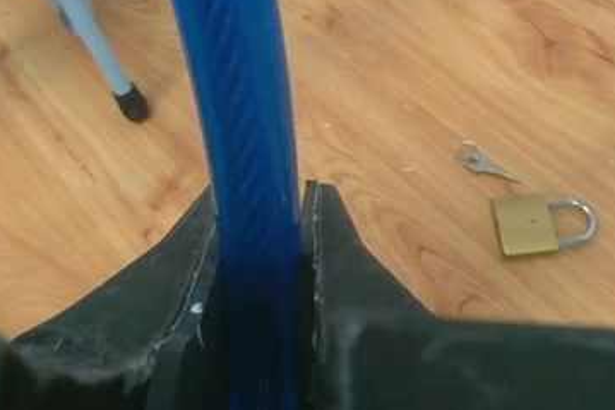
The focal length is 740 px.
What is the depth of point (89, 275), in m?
0.47
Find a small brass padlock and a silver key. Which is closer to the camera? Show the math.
Small brass padlock: pixel (526, 234), depth: about 42.6 cm
Silver key: pixel (471, 156), depth: about 47.1 cm
Comparison: 42.6 < 47.1
Answer: small brass padlock
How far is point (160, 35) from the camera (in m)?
0.58
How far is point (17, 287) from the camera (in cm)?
47.2
